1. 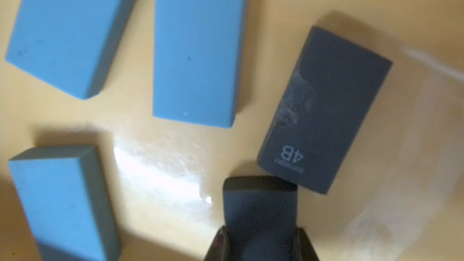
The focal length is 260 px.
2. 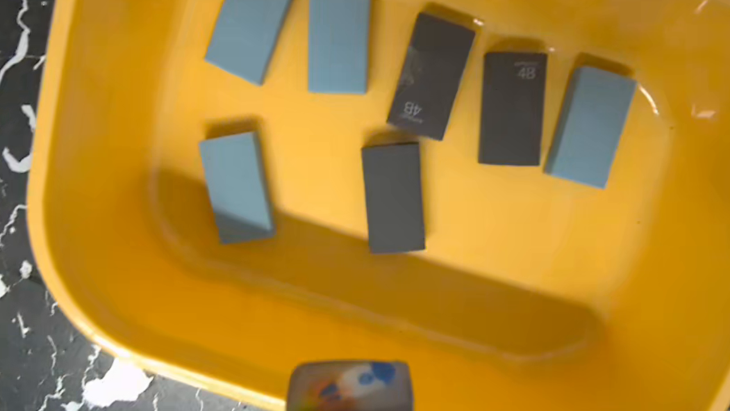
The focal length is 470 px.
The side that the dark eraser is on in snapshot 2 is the right.
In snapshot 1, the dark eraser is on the right.
